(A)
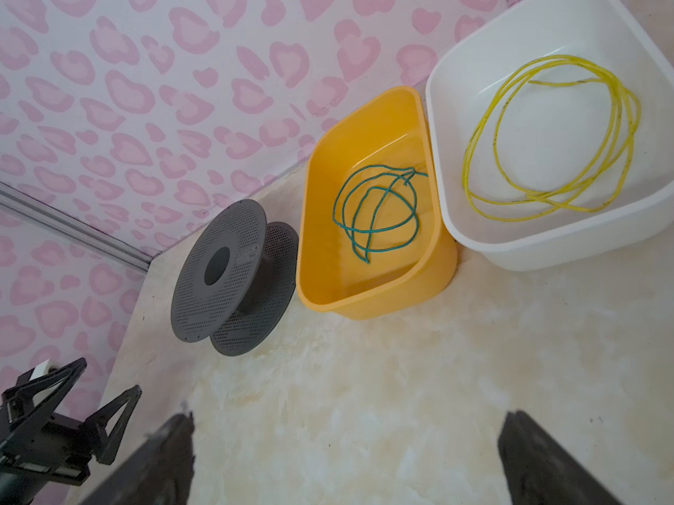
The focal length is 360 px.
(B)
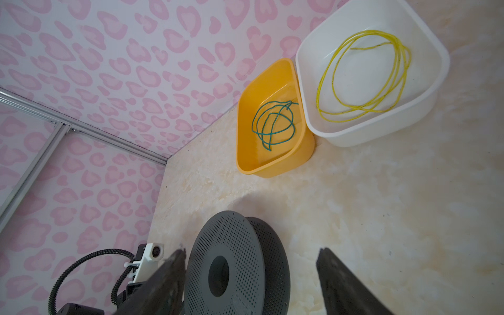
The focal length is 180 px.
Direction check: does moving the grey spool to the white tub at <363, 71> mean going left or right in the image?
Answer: Right
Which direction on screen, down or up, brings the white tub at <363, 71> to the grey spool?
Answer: Down
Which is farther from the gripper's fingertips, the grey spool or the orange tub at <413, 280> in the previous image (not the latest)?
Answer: The grey spool
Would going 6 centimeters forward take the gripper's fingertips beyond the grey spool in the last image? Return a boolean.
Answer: False
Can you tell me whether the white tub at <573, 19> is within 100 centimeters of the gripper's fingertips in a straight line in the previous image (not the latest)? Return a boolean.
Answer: True
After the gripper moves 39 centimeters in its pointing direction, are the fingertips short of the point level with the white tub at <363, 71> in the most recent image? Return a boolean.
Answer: False
